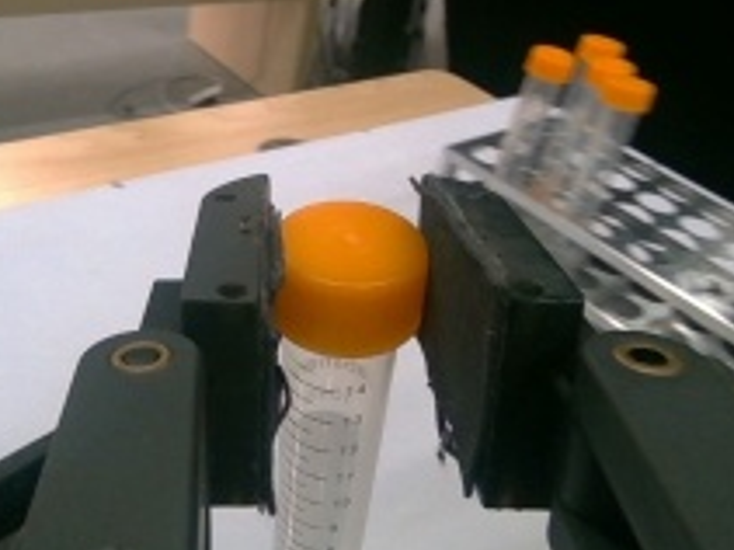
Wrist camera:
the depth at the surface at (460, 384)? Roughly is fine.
approximately 9 cm
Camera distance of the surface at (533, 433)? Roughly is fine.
approximately 8 cm
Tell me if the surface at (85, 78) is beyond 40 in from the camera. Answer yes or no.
yes
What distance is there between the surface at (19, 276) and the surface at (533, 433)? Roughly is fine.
approximately 33 cm
